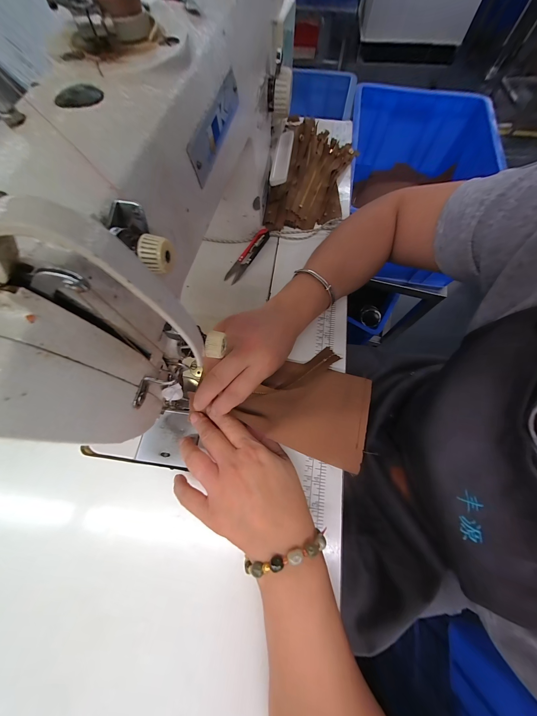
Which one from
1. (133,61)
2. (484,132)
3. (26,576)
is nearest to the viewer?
(133,61)

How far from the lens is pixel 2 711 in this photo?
0.21 m

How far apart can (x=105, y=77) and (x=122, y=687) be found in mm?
515

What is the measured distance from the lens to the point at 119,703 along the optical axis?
24.0 cm

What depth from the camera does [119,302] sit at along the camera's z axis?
0.354ft

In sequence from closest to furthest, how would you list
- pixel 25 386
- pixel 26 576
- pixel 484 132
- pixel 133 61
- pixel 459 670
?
pixel 25 386 < pixel 133 61 < pixel 26 576 < pixel 459 670 < pixel 484 132

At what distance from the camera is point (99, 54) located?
0.410ft

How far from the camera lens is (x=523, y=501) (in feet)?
0.58

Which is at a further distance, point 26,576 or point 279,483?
point 26,576

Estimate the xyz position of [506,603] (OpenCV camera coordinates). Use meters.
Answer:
(0.168, 0.174, 0.166)

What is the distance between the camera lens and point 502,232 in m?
0.22

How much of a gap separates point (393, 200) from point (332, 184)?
15.6 cm

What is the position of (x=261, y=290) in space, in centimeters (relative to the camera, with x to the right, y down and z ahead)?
(-1.1, -9.8, 34.0)

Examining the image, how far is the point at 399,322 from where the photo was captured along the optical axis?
83.7 centimetres

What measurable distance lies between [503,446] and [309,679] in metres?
0.23

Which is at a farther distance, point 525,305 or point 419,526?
point 419,526

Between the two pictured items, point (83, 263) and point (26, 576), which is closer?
point (83, 263)

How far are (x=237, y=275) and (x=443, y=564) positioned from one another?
18.47 inches

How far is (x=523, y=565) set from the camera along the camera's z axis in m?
0.17

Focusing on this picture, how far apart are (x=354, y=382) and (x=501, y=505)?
0.16 metres

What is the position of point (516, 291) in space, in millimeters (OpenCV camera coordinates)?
(234, -62, 220)

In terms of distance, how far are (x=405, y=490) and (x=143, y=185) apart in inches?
18.31

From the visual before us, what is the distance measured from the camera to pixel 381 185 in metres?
0.72
